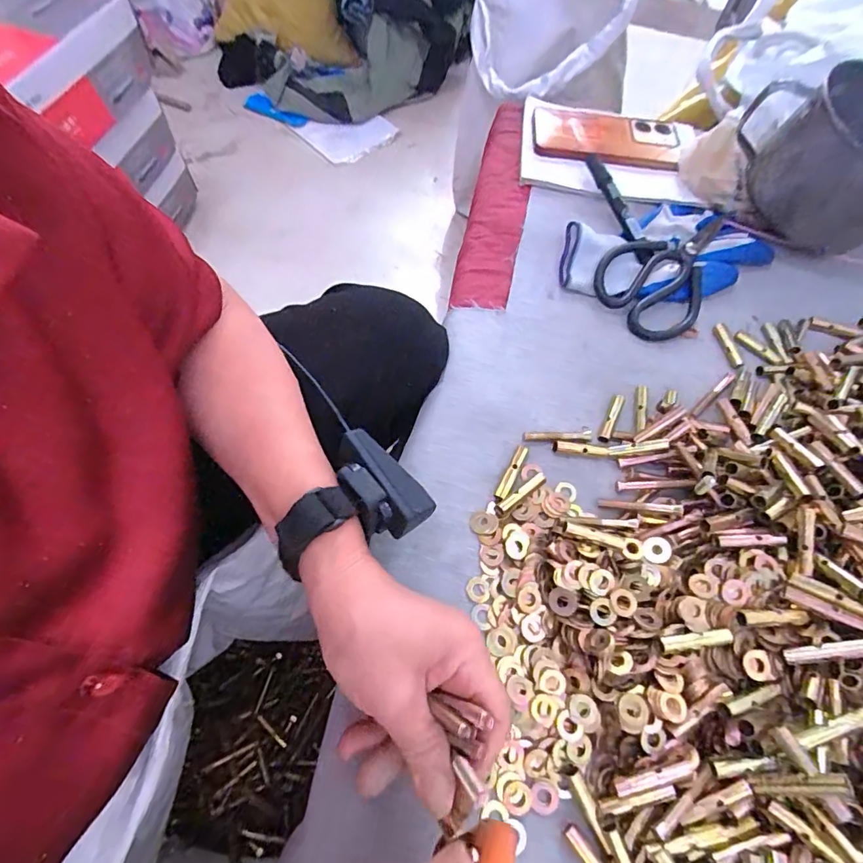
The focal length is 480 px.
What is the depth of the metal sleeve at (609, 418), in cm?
39.1
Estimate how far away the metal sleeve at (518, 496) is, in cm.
34.9
